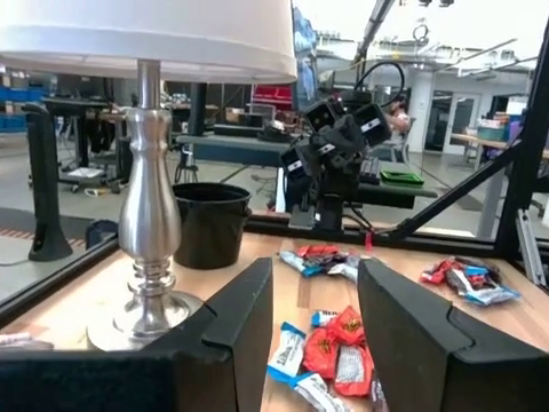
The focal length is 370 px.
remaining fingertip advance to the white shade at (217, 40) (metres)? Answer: 0.151 m
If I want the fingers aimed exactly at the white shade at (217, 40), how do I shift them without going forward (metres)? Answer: 0.051 m to the left; 0.076 m up
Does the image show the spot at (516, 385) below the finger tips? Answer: yes
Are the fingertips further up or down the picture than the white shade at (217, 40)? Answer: down
